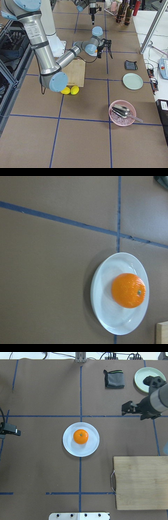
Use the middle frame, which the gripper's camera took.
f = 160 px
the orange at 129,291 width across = 80 mm
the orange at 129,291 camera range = 361 mm
